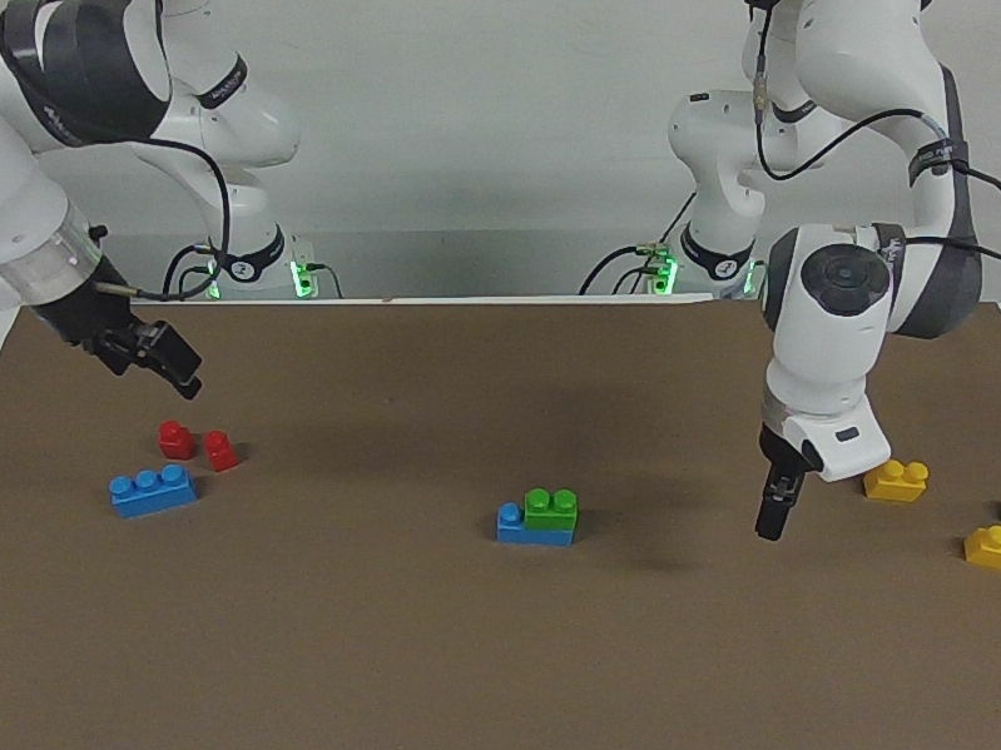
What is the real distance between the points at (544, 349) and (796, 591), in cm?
50.4
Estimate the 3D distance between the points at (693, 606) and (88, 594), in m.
0.741
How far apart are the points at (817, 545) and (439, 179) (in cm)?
121.5
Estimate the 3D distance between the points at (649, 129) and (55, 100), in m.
1.408
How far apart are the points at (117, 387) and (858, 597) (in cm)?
105.9
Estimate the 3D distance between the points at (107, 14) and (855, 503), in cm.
97.5
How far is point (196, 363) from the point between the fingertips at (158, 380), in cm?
8.9
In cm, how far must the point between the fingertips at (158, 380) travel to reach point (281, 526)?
28.9
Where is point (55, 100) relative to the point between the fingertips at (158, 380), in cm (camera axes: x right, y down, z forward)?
2.8, -17.5, -23.1
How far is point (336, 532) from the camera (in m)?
0.995
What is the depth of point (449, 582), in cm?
95.7
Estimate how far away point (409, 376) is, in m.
1.152
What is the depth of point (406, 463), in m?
1.058
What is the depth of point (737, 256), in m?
1.304
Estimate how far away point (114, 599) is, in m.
0.936
